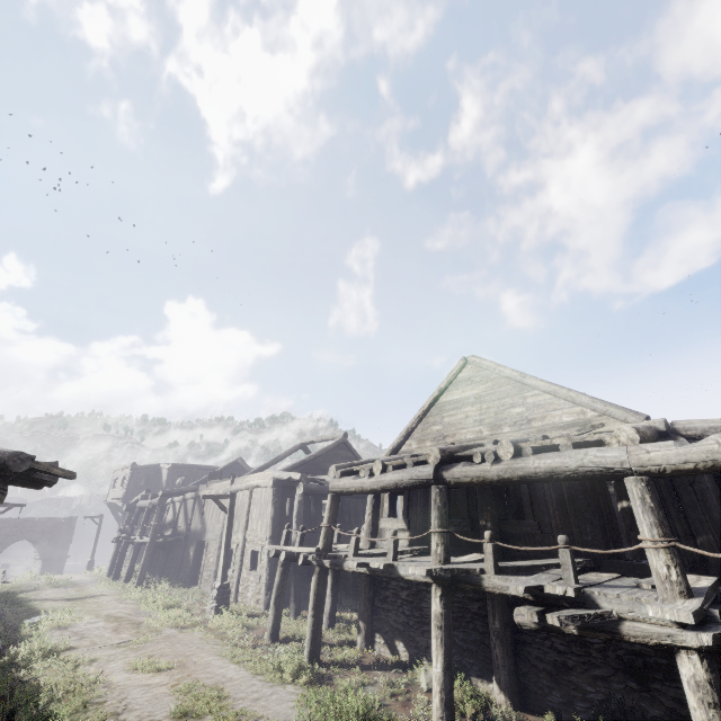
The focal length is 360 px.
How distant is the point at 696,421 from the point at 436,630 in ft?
23.2

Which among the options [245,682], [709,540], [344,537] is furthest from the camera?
[344,537]

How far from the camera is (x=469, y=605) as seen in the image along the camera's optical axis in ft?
31.2

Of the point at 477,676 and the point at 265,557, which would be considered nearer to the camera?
the point at 477,676

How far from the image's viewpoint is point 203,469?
3425 centimetres

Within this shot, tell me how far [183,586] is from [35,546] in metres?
28.5

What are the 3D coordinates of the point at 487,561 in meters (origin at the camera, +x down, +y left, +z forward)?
(4.21, -2.65, 7.55)

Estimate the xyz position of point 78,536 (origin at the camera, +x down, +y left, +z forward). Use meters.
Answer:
(31.48, 50.39, 64.38)

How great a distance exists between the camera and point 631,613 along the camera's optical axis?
218 inches

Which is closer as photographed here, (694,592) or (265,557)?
(694,592)

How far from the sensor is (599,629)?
227 inches

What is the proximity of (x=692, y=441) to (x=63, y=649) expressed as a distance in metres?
18.3

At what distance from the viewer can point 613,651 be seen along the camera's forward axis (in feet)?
23.9

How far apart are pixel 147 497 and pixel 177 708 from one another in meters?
22.1

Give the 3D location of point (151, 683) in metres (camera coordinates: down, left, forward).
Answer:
(7.91, 5.12, 8.84)

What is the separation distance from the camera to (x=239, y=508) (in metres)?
20.0

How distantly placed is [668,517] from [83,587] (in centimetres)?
2756

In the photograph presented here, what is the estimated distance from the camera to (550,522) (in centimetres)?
896

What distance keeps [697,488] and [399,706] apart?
25.9 ft

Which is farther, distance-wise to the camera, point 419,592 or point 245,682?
point 419,592

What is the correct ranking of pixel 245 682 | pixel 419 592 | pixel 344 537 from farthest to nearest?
pixel 344 537, pixel 419 592, pixel 245 682

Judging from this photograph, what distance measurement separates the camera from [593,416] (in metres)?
9.05

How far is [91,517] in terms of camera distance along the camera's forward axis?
3222 centimetres
